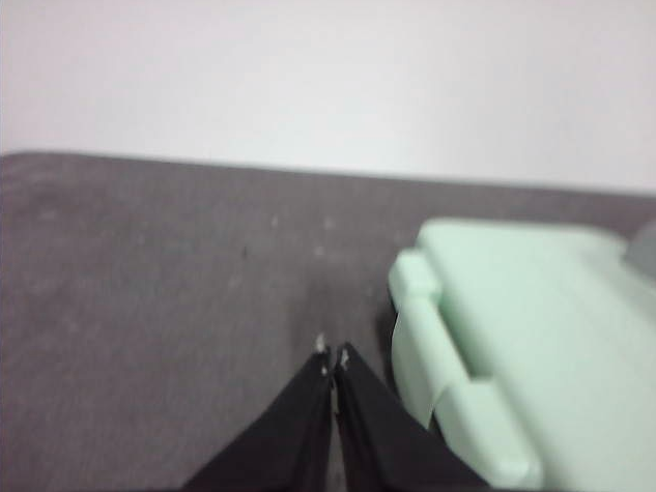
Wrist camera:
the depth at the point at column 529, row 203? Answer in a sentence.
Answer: The point at column 529, row 203 is at a depth of 69.1 centimetres.
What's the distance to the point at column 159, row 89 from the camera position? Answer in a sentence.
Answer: The point at column 159, row 89 appears at a camera distance of 64.8 centimetres.
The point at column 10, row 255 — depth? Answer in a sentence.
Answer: Relative to the camera, the point at column 10, row 255 sits at a depth of 42.2 centimetres.
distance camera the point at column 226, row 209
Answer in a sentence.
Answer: The depth of the point at column 226, row 209 is 56.1 centimetres.
